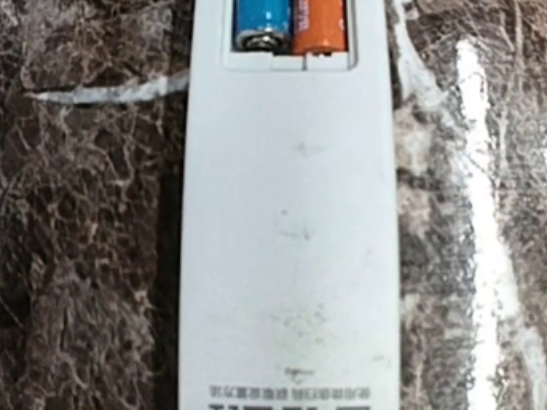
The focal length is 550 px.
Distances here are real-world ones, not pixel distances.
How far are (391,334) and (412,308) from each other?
0.023 metres

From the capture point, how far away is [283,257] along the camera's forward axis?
86mm

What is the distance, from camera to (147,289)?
107mm

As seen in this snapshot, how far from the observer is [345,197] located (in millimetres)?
87

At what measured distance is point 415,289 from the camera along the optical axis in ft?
0.345

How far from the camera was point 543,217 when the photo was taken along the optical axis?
0.107 meters

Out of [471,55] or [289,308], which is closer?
[289,308]

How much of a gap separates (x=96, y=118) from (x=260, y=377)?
0.216 feet

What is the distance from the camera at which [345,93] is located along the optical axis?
0.091 m

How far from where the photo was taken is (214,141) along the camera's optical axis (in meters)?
0.090

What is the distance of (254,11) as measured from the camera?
95 mm

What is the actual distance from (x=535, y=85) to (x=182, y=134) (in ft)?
0.258

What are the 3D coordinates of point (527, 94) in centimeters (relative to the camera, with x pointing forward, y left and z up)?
(11.1, -5.7, 2.4)

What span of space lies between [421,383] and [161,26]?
0.094 metres

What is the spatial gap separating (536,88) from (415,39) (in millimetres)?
30

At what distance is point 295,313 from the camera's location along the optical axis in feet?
0.275

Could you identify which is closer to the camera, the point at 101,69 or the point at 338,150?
the point at 338,150

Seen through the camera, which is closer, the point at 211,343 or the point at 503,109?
the point at 211,343

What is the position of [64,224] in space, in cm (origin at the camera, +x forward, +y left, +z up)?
(11.0, 4.4, -0.5)

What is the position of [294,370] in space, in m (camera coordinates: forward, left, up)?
(0.082, -0.003, -0.026)

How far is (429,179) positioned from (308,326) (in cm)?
4.4
